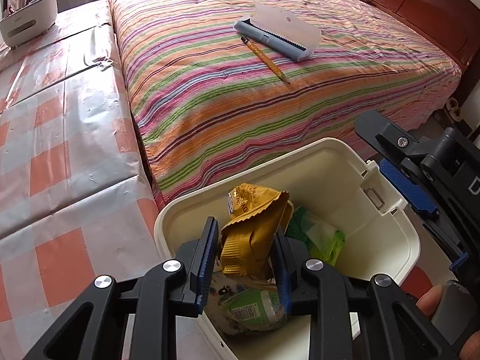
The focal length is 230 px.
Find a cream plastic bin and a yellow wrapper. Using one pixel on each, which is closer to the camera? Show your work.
Cream plastic bin: at (323, 175), depth ≈ 26.4 cm
Yellow wrapper: at (257, 209), depth ≈ 9.8 cm
Depths: 9.8 < 26.4
Closer to the camera: yellow wrapper
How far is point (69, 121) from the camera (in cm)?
21.8
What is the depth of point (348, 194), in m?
0.250
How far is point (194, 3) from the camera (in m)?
0.513
